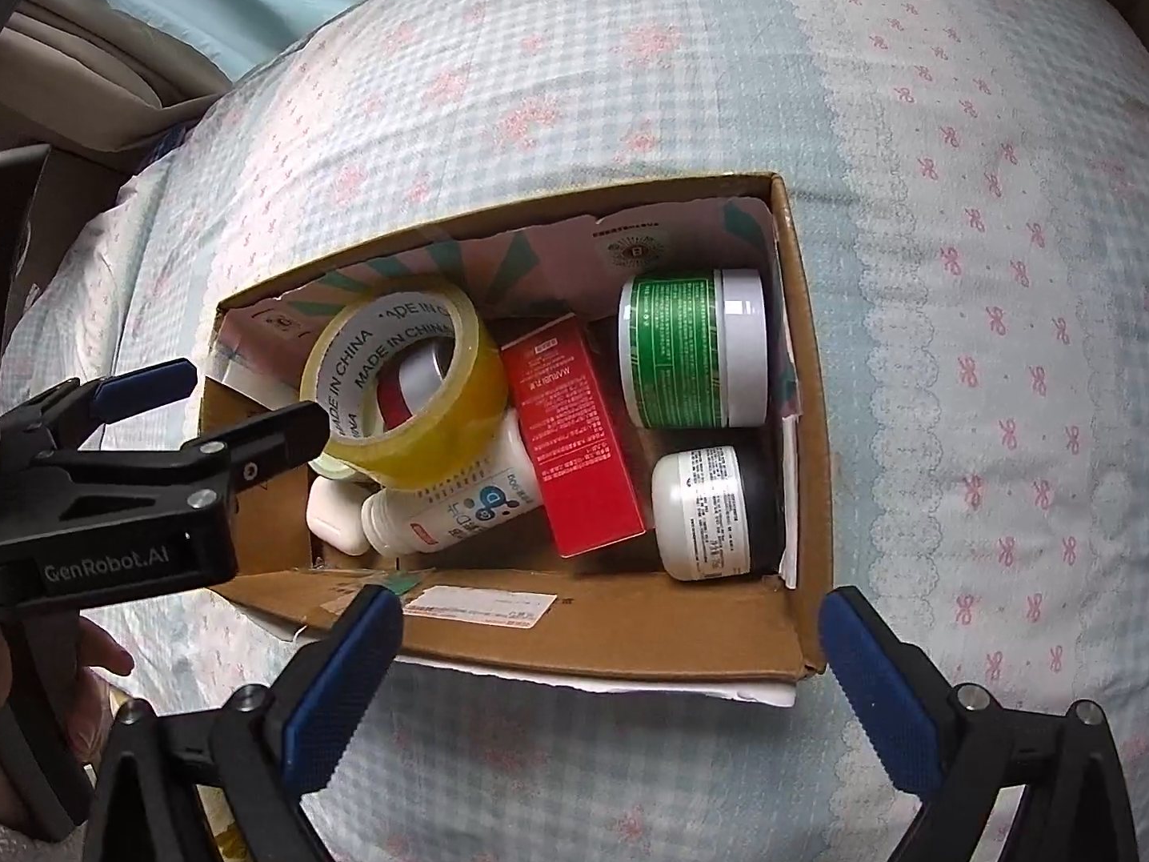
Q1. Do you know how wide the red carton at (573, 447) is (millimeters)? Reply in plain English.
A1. The width across the red carton at (573, 447) works out to 40 millimeters.

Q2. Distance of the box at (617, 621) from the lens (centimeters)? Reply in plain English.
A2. The box at (617, 621) is at a depth of 17.8 centimeters.

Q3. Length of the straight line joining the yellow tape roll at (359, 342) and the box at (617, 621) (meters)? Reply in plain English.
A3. Measured point to point, the yellow tape roll at (359, 342) and the box at (617, 621) are 0.182 meters apart.

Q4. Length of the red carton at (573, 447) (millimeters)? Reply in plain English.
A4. The object referred to as the red carton at (573, 447) is roughly 103 millimeters long.

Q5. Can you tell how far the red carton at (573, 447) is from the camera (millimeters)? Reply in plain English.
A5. From the viewpoint of this photo, the red carton at (573, 447) is 213 millimeters away.

